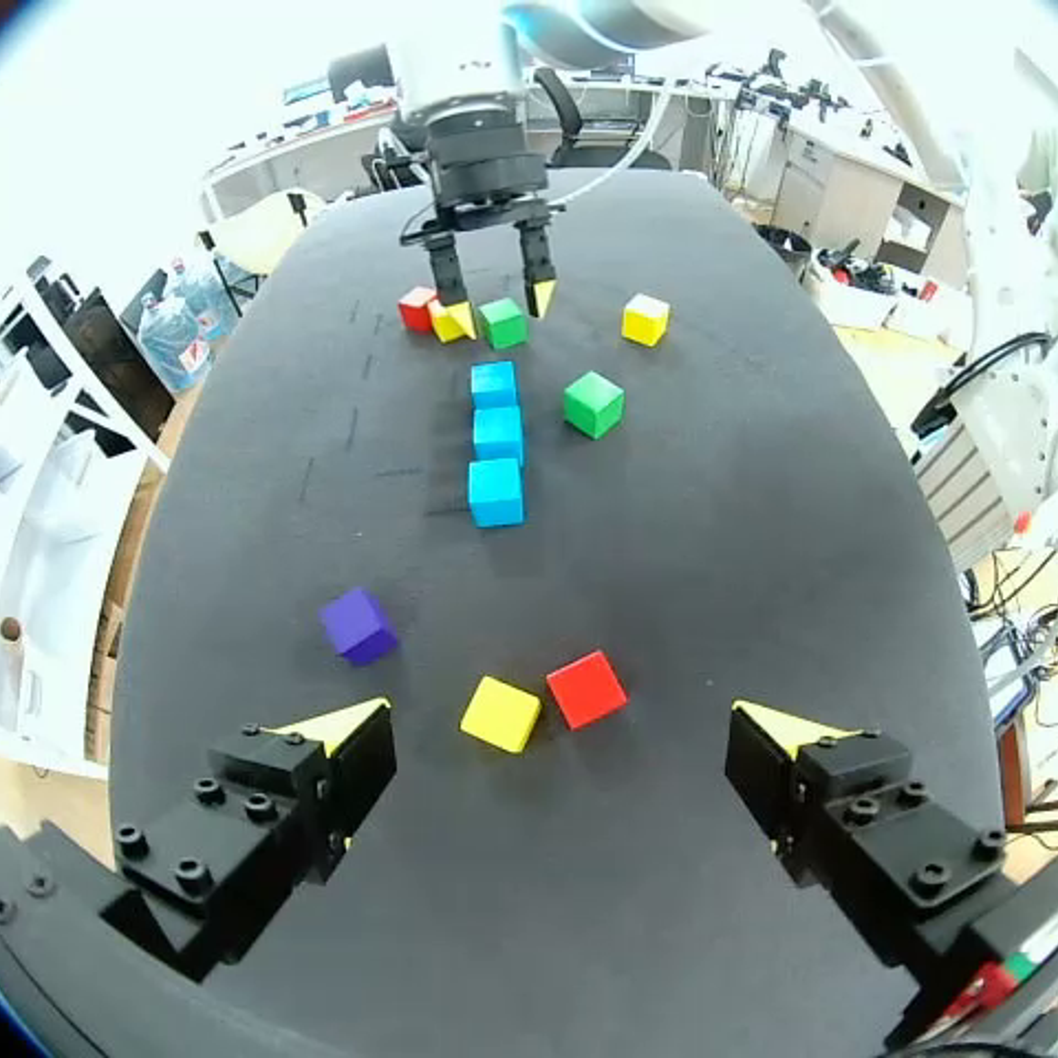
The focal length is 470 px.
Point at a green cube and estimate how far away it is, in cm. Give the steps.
Pixel: (594, 402)
Edges: (573, 425), (613, 384)
Size in the image = √((613 - 573)² + (425 - 384)²) = 57 px
True size ≈ 4.0 cm
Distance from the camera = focal length × true size / size in the image = 470 × 4.0 / 57 = 33.0 cm
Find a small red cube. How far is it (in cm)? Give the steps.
Pixel: (585, 688)
Edges: (557, 704), (613, 677)
Size in the image = √((613 - 557)² + (704 - 677)²) = 62 px
True size ≈ 3.0 cm
Distance from the camera = focal length × true size / size in the image = 470 × 3.0 / 62 = 22.7 cm
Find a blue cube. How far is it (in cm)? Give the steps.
Pixel: (497, 483)
Edges: (492, 462), (498, 525)
Size in the image = √((498 - 492)² + (525 - 462)²) = 63 px
True size ≈ 3.9 cm
Distance from the camera = focal length × true size / size in the image = 470 × 3.9 / 63 = 29.1 cm
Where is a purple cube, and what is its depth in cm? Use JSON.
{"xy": [353, 618], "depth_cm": 23.6}
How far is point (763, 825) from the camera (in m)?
0.08
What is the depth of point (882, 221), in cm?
127.1
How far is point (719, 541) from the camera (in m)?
0.28
